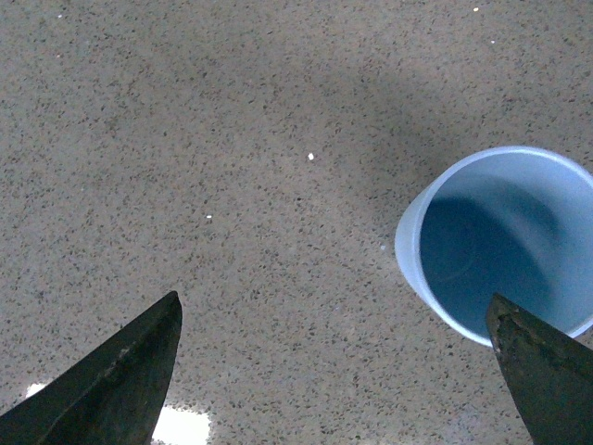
The spot at (104,415) appears at a camera distance of 2.6 in.
The spot at (255,365) appears at a camera distance of 9.8 in.
The spot at (473,361) appears at a camera distance of 9.4 in.
The spot at (400,284) appears at a camera distance of 9.7 in.
The spot at (317,286) appears at a camera distance of 9.8 in.
The spot at (13,135) appears at a camera distance of 11.0 in.
